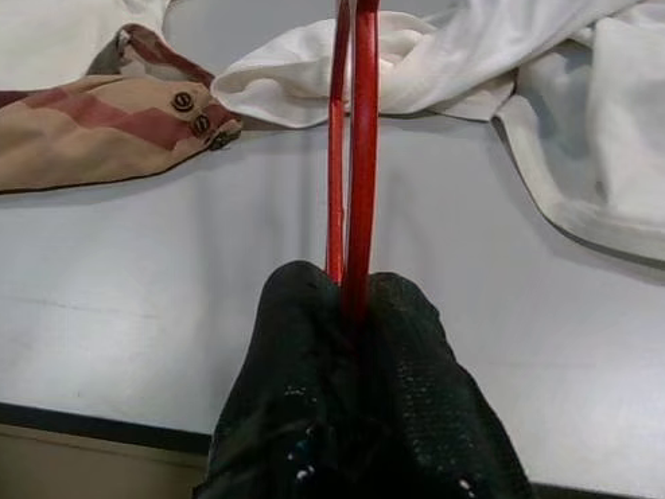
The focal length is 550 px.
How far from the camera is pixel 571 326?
0.737 ft

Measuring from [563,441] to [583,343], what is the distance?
4.5 centimetres

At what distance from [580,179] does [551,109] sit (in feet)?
0.18

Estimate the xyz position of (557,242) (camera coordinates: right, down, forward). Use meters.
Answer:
(0.102, -0.003, 0.256)

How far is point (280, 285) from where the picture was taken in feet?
0.27

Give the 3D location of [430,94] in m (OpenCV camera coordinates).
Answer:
(0.052, -0.084, 0.300)

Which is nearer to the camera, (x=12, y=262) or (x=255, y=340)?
(x=255, y=340)

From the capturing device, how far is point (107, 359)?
19.0cm

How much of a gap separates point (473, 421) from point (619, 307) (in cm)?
19.9

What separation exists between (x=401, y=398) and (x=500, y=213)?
0.22m

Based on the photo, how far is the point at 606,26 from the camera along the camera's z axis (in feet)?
0.95

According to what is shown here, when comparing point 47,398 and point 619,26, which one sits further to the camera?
point 619,26

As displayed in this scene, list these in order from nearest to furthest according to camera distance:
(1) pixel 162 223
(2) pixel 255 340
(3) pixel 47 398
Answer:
(2) pixel 255 340 < (3) pixel 47 398 < (1) pixel 162 223

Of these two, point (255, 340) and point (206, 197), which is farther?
point (206, 197)

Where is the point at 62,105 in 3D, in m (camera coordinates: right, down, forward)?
(-0.124, -0.066, 0.242)

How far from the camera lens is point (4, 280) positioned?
208 mm

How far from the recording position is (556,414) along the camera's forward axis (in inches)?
7.76

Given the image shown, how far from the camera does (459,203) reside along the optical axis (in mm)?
267

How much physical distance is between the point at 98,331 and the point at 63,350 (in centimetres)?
1.3

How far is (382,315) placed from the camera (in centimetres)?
7.8

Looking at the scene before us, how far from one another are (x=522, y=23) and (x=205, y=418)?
262 mm

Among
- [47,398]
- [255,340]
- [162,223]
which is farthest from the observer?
[162,223]

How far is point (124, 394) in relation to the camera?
0.18 meters
